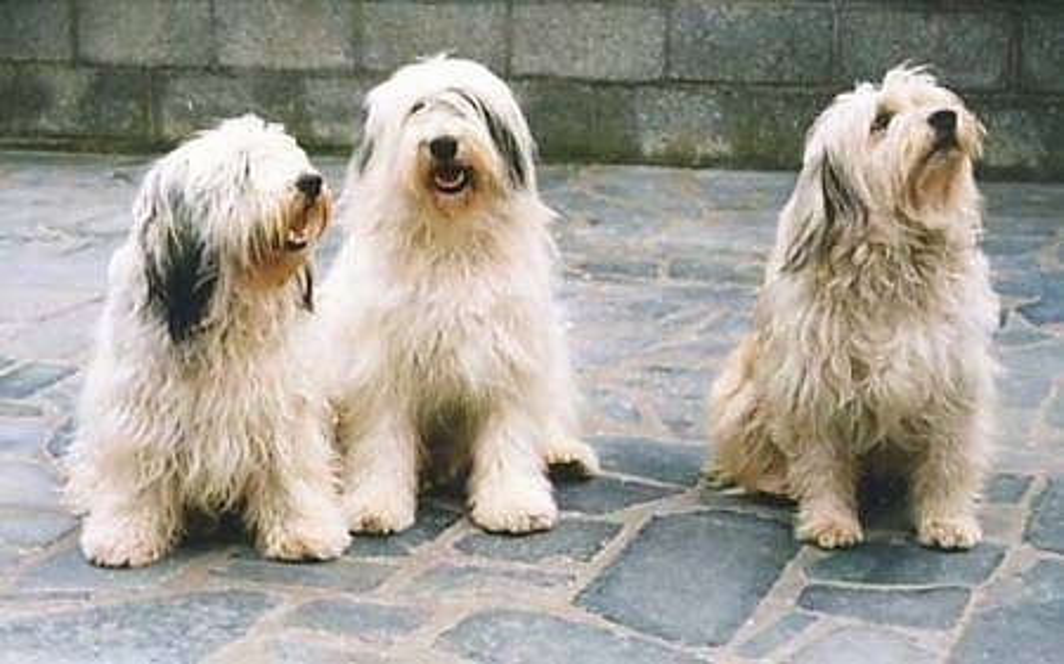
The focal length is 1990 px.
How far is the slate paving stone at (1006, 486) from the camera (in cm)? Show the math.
Endpoints: (987, 487), (1027, 488)
Real size: about 10.3 cm
Apparent size = sqrt((1027 - 987)^2 + (488 - 487)^2) = 40 px
Depth = focal length * real size / apparent size = 1990 * 10.3 / 40 = 512.4 cm
